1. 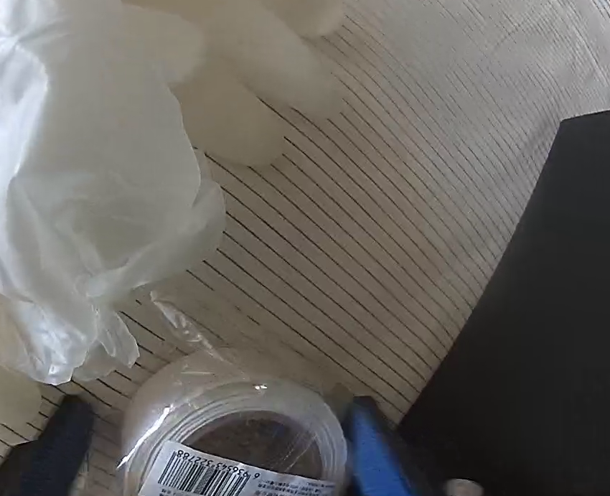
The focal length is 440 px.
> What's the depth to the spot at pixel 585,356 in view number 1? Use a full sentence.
In camera coordinates, the spot at pixel 585,356 in view number 1 has a depth of 0.109 meters.
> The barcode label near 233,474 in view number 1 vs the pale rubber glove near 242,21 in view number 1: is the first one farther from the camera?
no
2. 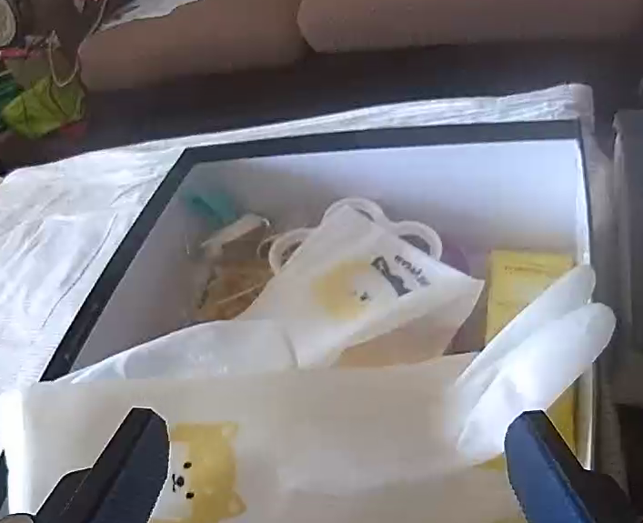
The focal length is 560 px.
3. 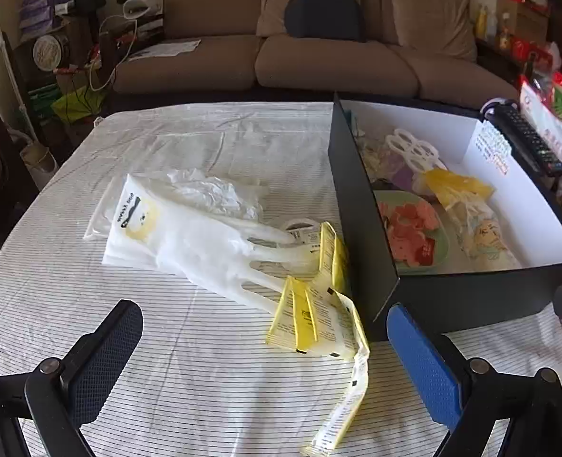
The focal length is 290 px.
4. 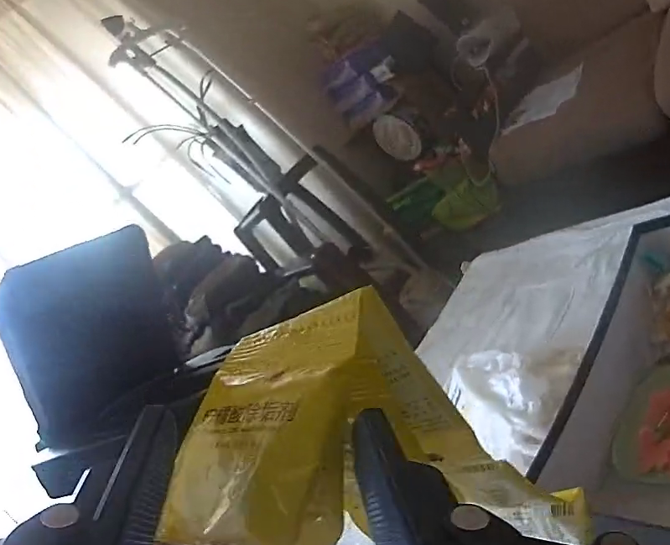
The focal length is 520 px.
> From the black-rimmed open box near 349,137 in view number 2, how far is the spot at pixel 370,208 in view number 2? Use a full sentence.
Taking depth into account, the black-rimmed open box near 349,137 in view number 2 and the spot at pixel 370,208 in view number 2 are 0.053 meters apart.
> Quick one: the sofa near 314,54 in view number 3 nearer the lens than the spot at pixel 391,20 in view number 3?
yes
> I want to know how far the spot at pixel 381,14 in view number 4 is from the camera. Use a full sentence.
Measured from the camera, the spot at pixel 381,14 in view number 4 is 2.203 meters away.
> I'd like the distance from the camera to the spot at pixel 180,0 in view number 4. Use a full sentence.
The distance from the camera to the spot at pixel 180,0 in view number 4 is 2.128 meters.
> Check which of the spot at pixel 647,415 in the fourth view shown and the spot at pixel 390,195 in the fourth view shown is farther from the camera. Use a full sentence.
Of the spot at pixel 647,415 in the fourth view shown and the spot at pixel 390,195 in the fourth view shown, the more remote from the camera is the spot at pixel 390,195 in the fourth view shown.
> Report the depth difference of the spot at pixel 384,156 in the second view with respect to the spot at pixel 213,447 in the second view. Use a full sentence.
Relative to the spot at pixel 213,447 in the second view, the spot at pixel 384,156 in the second view is further back by 0.140 meters.
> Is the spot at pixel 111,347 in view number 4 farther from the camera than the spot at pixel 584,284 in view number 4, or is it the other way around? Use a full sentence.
Of the spot at pixel 111,347 in view number 4 and the spot at pixel 584,284 in view number 4, the one with the larger depth is the spot at pixel 584,284 in view number 4.
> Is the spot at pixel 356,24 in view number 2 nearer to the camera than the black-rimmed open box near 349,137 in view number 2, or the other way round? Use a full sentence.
Comparing how far the black-rimmed open box near 349,137 in view number 2 and the spot at pixel 356,24 in view number 2 are from the camera, the nearer is the black-rimmed open box near 349,137 in view number 2.
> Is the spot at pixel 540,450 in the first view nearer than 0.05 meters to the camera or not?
no
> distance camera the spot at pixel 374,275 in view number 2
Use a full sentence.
The image puts the spot at pixel 374,275 in view number 2 at a depth of 0.338 meters.
